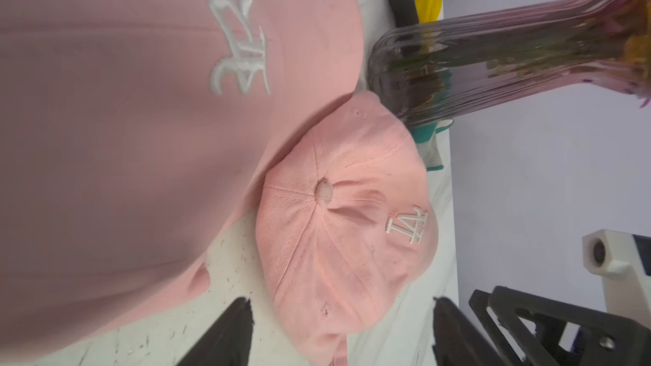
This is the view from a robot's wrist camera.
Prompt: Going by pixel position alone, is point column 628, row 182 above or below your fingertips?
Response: Above

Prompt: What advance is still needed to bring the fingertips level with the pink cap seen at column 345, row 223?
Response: Around 90 millimetres

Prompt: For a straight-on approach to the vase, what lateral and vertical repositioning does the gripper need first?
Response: Right 98 millimetres, up 41 millimetres

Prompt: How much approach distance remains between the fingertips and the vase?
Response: Around 201 millimetres

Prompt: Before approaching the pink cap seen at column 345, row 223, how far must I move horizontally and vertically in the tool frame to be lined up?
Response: Left 1 millimetre, down 39 millimetres

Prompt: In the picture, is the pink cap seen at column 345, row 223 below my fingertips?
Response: No

